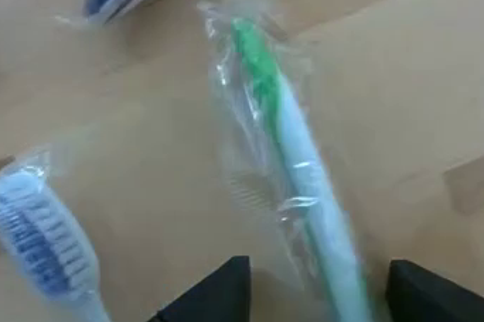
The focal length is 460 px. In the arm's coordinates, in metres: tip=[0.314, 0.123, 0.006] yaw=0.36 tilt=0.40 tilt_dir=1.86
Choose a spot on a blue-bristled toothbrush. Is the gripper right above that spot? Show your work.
Blue-bristled toothbrush: at (37, 228)
Going straight down, the gripper lands at: (322, 277)
Error right in the picture: about -0.059 m
Error up in the picture: about 0.013 m
Picture right, in the arm's axes = (cos(yaw), sin(yaw)) = (cos(0.36), sin(0.36)) = (0.936, 0.352)
Picture up, in the arm's axes = (-sin(yaw), cos(yaw)) = (-0.352, 0.936)
Move = error right * picture right + error up * picture up = -0.059 * (0.936, 0.352) + 0.013 * (-0.352, 0.936) = (-0.060, -0.009) m
New position = tip + move = (0.314, 0.123) + (-0.060, -0.009) = (0.254, 0.114) m
Distance to move = sqrt((-0.060)^2 + (-0.009)^2) = 0.061 m
Lined up (within 0.02 m)? 0.061 >= 0.02, so no
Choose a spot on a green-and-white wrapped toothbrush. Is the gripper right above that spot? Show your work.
Green-and-white wrapped toothbrush: at (297, 167)
Going straight down, the gripper lands at: (322, 277)
Error right in the picture: about -0.006 m
Error up in the picture: about 0.026 m
Picture right, in the arm's axes = (cos(yaw), sin(yaw)) = (cos(0.36), sin(0.36)) = (0.936, 0.352)
Picture up, in the arm's axes = (-sin(yaw), cos(yaw)) = (-0.352, 0.936)
Move = error right * picture right + error up * picture up = -0.006 * (0.936, 0.352) + 0.026 * (-0.352, 0.936) = (-0.015, 0.022) m
New position = tip + move = (0.314, 0.123) + (-0.015, 0.022) = (0.299, 0.145) m
Distance to move = sqrt((-0.015)^2 + 0.022^2) = 0.027 m
Lined up (within 0.02 m)? 0.027 >= 0.02, so no
